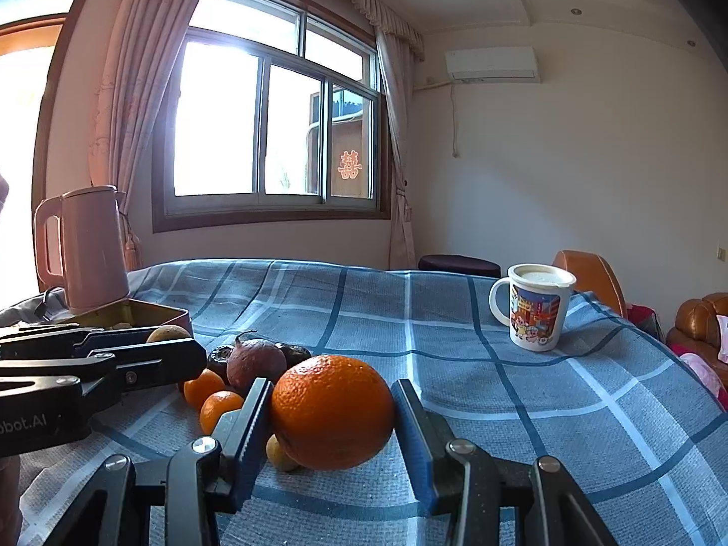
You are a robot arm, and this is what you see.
The z-distance from the camera to the orange located at (330, 405) is 10 cm.
The distance from the camera to the mug located at (540, 289) comes out to 30 cm.
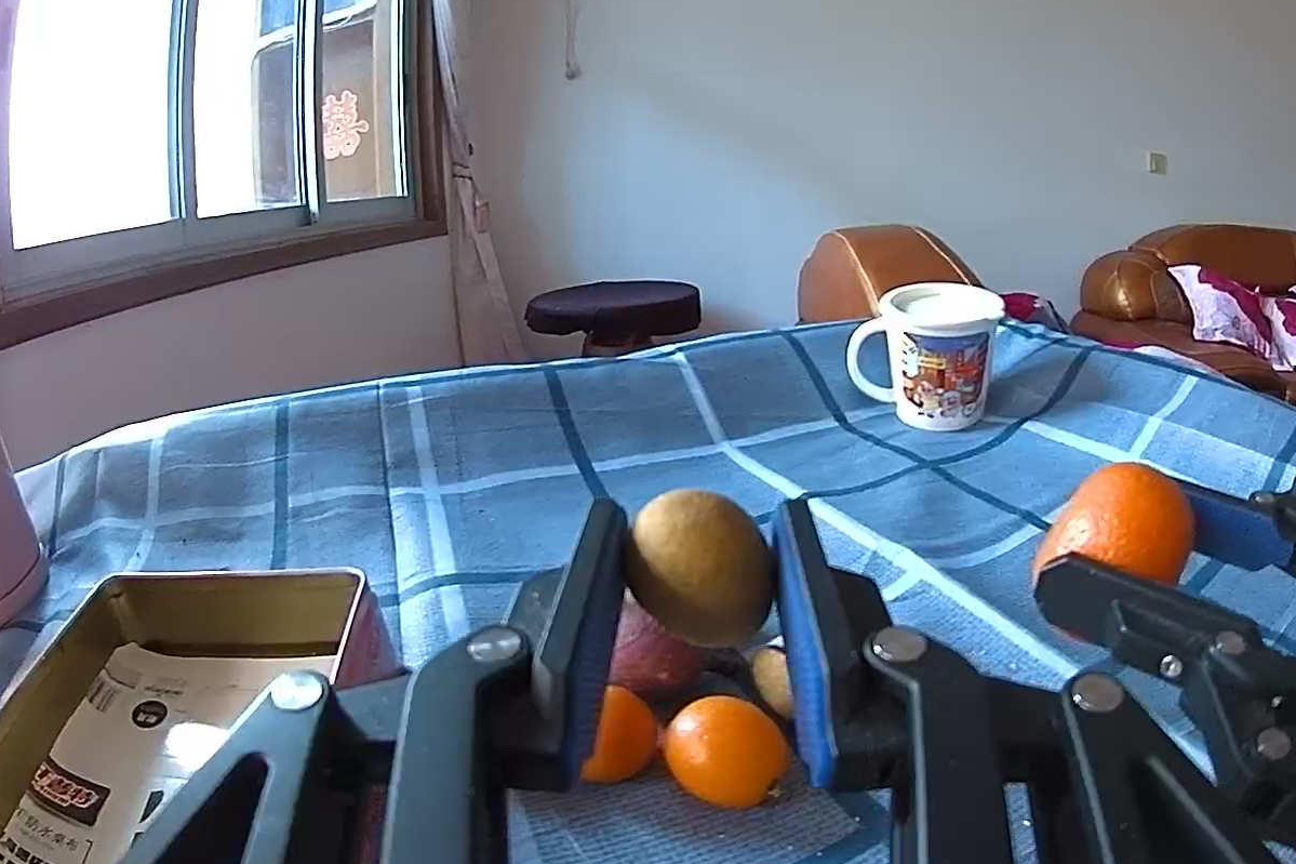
The z-distance from the camera to the brown fruit located at (702, 575) is 10 cm.
The distance from the camera to the small orange located at (725, 750) comes out to 17 cm.
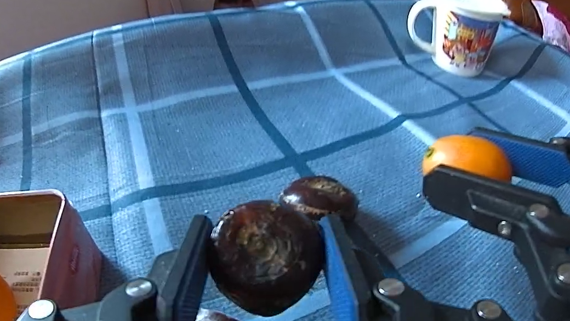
The z-distance from the camera to the printed mug is 30 cm.
The distance from the camera to the dark brown round fruit located at (263, 249) comes out to 10 cm.
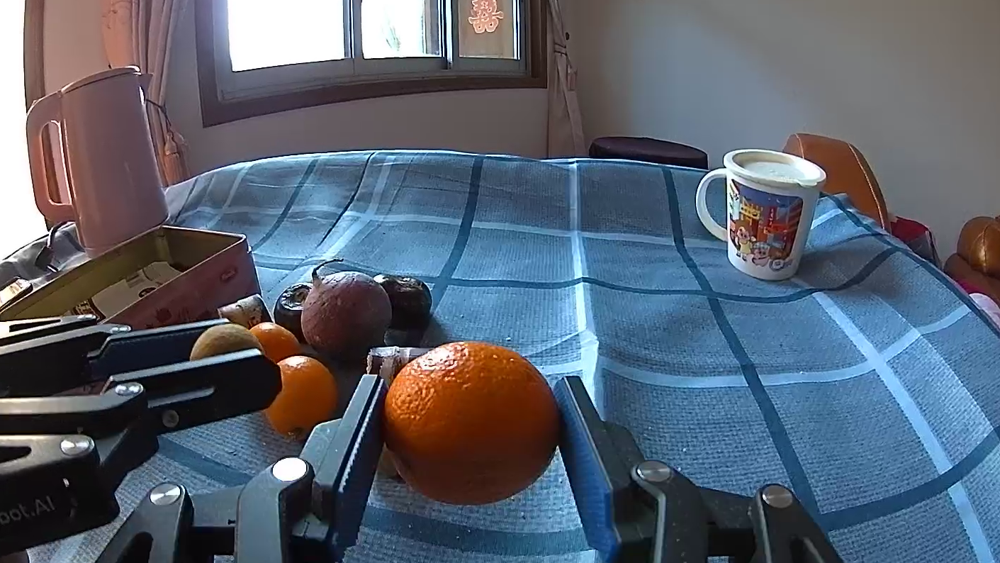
The z-distance from the camera to the pink jug is 38 cm.
The distance from the camera to the orange located at (472, 422) comes out to 9 cm.
